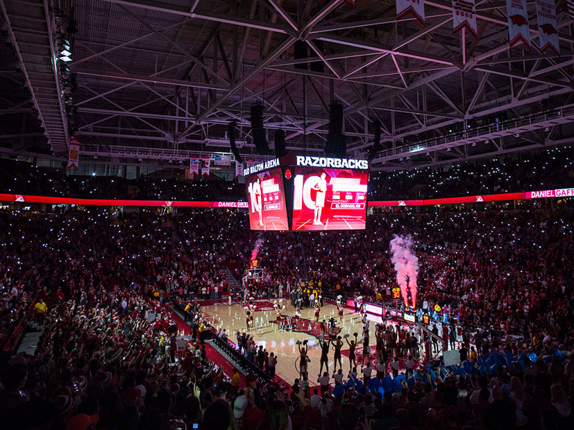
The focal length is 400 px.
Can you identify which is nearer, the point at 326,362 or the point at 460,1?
the point at 460,1

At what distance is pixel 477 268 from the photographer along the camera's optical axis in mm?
23070

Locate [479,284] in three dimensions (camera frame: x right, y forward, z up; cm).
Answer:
(1036, 2099, -374)

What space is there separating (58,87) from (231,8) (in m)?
5.97

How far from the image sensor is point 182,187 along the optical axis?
38.2 metres

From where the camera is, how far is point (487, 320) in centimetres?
1800

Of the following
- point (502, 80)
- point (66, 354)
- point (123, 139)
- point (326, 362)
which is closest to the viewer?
point (66, 354)

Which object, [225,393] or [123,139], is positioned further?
[123,139]

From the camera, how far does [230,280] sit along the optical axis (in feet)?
99.2

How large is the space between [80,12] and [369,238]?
26186 mm

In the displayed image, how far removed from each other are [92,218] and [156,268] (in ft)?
29.9

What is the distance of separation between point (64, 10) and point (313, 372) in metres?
13.7

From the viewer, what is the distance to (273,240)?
34.9m

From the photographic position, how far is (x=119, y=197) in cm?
3351

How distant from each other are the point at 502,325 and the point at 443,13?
1308 cm

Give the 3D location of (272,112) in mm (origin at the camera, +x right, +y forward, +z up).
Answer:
(-736, 20267, 5256)

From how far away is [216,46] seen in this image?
15.0 meters

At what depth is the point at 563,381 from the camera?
6286mm

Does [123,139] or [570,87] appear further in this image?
[123,139]

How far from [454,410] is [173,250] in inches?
1085

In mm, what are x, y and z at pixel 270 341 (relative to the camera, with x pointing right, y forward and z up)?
(-721, 17359, -5532)

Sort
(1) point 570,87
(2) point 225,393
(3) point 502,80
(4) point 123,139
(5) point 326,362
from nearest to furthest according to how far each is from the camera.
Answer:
(2) point 225,393, (5) point 326,362, (1) point 570,87, (3) point 502,80, (4) point 123,139

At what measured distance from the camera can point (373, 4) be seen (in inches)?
517
